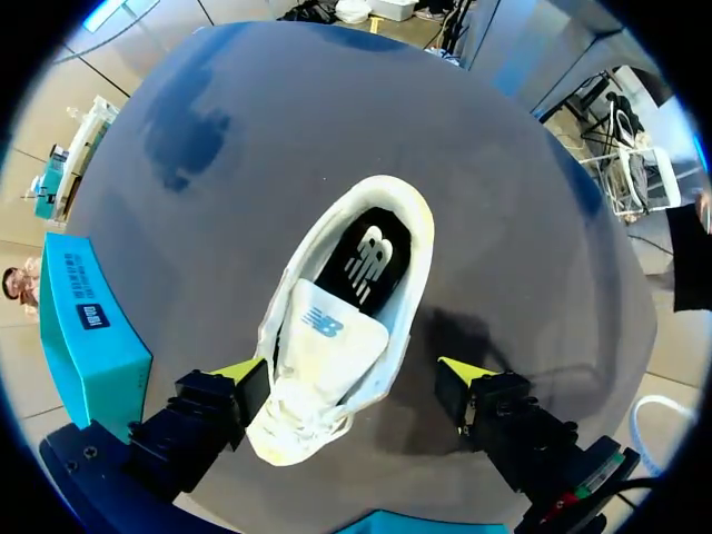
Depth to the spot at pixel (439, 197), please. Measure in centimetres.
Roughly 23.3 centimetres.
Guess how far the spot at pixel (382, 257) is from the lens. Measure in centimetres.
The depth is 18.8 centimetres.
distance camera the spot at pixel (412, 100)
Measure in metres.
About 0.240 metres from the camera.
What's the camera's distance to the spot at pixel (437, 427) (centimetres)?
That's 22.0 centimetres.
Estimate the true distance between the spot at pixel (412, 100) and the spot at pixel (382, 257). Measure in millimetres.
About 225 millimetres apart.
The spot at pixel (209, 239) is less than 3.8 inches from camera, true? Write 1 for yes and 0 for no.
0
